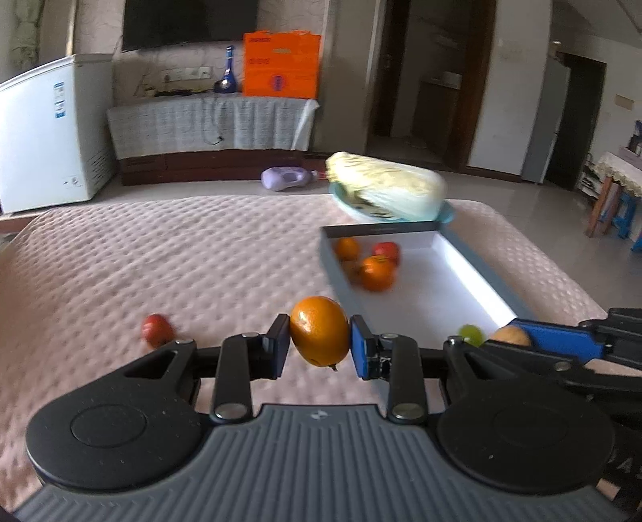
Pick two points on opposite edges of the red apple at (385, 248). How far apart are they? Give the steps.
True size ≈ 3.2 cm
Opposite edges: (375, 244), (399, 255)
Size in the image = √((399 - 375)² + (255 - 244)²) = 26 px
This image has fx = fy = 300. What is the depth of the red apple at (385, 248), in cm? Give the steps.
Distance from the camera = focal length · true size / size in the image = 300 · 3.2 / 26 = 36.9 cm
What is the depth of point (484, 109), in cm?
212.7
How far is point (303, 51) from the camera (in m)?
1.34
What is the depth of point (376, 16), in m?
1.59
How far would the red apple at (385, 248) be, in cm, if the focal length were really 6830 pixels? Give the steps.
Distance from the camera = focal length · true size / size in the image = 6830 · 3.2 / 26 = 840.6 cm
